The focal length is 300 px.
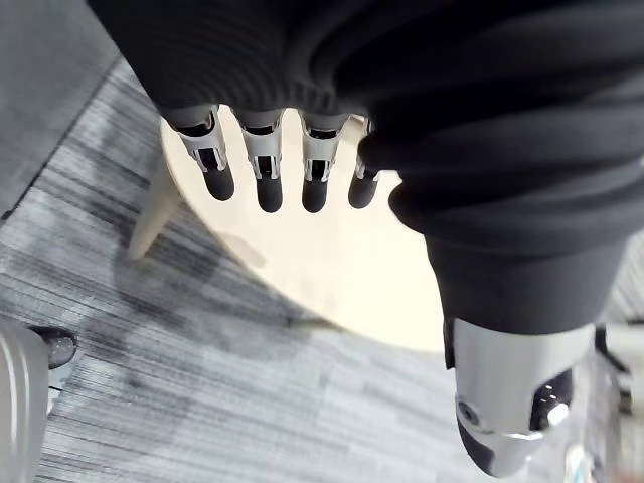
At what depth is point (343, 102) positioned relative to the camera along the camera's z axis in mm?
67

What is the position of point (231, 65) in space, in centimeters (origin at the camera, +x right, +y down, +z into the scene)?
(-2.1, -4.0, 6.6)

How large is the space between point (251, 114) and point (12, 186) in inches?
21.63

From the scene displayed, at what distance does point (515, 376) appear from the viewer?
79 millimetres

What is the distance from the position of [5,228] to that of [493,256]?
0.624 m

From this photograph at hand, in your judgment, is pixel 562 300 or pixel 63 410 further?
pixel 63 410

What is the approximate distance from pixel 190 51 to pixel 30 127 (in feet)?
1.892

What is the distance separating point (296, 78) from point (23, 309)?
58.8 cm

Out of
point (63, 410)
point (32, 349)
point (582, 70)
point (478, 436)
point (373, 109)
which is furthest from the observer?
point (63, 410)

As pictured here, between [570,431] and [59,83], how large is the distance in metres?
1.774

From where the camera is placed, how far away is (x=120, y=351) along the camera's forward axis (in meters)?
0.491

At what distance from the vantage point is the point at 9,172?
431mm

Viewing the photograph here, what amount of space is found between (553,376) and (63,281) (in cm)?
60.5

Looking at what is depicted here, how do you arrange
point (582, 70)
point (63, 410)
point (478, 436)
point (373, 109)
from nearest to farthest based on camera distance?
1. point (582, 70)
2. point (373, 109)
3. point (478, 436)
4. point (63, 410)

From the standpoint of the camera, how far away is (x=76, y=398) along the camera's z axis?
1.503 feet

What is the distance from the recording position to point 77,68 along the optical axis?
47.7cm

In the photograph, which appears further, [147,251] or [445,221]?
[147,251]

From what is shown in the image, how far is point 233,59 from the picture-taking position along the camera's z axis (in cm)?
6.3

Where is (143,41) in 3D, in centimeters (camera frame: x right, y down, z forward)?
(-3.9, -4.4, 6.4)

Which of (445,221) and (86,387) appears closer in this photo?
(445,221)

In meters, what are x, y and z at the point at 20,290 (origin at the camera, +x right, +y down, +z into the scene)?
(-0.451, 0.058, 0.438)

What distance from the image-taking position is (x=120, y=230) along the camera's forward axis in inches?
19.78

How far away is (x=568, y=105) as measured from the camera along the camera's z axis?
42mm
